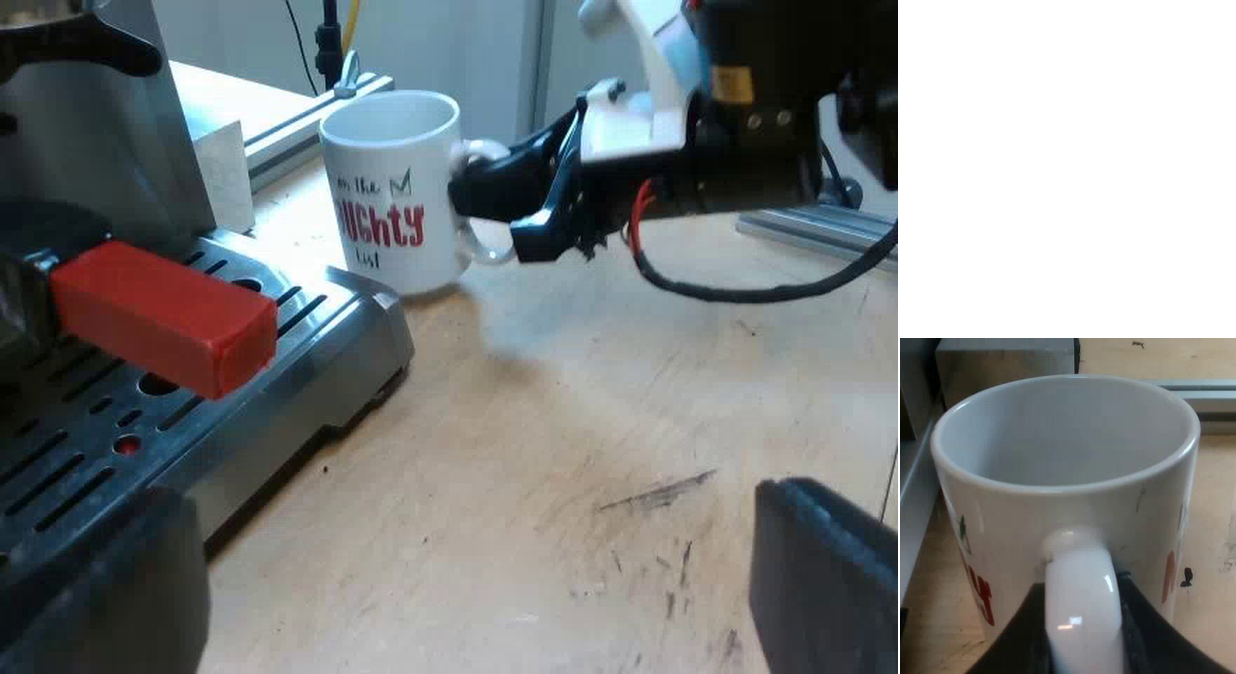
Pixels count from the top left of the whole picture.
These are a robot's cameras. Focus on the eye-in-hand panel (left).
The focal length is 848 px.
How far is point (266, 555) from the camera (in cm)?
36.8
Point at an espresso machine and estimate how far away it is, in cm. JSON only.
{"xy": [98, 127], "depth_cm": 38.9}
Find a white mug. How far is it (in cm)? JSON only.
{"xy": [393, 189], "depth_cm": 46.1}
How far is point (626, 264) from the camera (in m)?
0.571
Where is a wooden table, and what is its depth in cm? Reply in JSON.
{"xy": [589, 463], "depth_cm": 41.8}
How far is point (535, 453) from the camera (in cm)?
42.3
